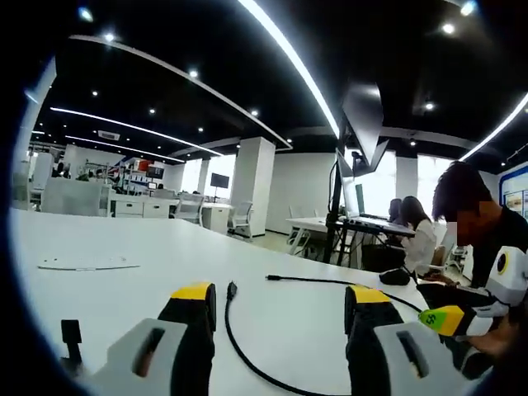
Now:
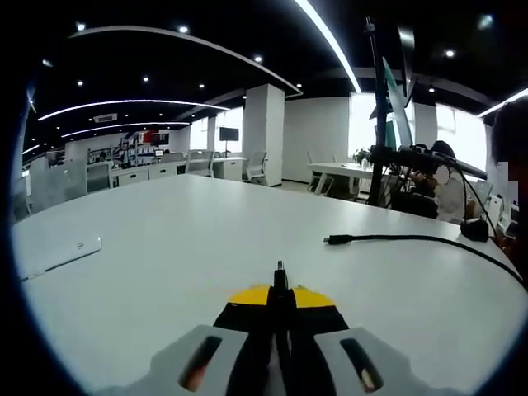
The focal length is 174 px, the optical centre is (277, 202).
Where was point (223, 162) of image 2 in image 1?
[211, 209]
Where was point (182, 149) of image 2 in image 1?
[174, 187]
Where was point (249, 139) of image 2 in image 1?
[238, 188]
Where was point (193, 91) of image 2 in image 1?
[192, 132]
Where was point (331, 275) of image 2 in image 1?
[262, 291]
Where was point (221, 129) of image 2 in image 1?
[213, 174]
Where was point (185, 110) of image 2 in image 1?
[182, 148]
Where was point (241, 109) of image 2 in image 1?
[233, 157]
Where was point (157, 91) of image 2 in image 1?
[159, 124]
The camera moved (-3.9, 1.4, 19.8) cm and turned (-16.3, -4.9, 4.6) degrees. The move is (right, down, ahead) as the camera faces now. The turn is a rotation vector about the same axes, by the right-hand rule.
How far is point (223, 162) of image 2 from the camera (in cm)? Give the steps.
Same point in image 1: (211, 209)
Lens distortion: small
Corrected for the turn = (211, 209) rotated by (16.3, 4.9, -4.6) degrees = (225, 164)
Shift in x = 225 − 223 = 2 px, too small to triangulate
Depth by eye ≈ 249.0 cm
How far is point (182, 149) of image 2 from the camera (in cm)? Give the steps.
Same point in image 1: (174, 187)
Lens distortion: too large to triangulate
Depth by eye ≈ 558.7 cm
